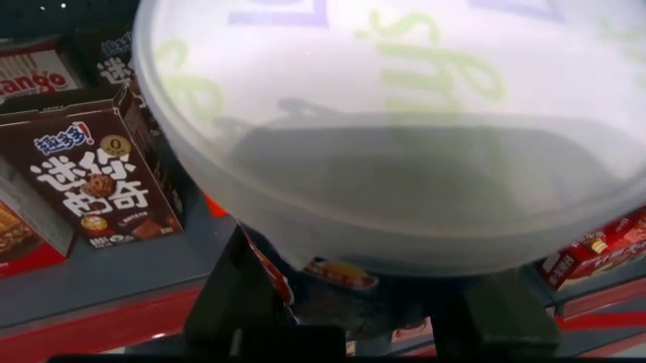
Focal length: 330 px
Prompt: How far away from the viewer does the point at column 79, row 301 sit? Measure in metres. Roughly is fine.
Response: approx. 0.29 m

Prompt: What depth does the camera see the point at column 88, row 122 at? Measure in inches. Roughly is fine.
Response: approx. 9 in

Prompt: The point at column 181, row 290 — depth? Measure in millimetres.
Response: approx. 301 mm

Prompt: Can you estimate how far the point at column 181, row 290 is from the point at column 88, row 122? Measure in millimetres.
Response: approx. 160 mm

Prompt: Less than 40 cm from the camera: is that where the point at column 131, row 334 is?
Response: yes

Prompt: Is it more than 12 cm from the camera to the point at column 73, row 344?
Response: yes

